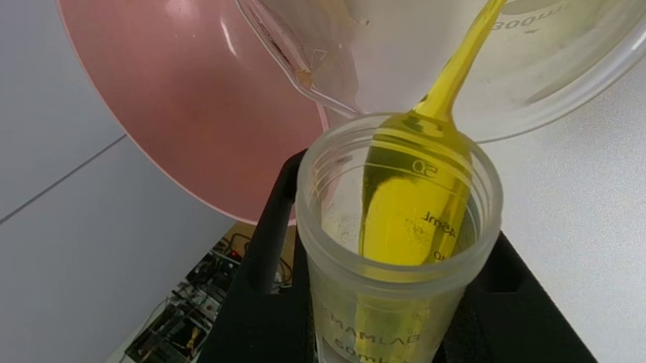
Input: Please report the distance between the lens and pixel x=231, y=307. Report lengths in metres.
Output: Looks like 0.077 m.
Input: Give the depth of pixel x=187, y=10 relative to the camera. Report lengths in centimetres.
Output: Roughly 22.7 cm.
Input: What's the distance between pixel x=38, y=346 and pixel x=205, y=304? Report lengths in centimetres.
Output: It's about 199.1 cm.
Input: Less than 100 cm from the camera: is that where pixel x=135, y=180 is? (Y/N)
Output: Y
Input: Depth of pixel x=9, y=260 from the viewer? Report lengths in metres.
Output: I'd say 0.345 m.
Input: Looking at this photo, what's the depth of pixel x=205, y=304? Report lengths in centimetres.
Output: Estimated at 234.4 cm.
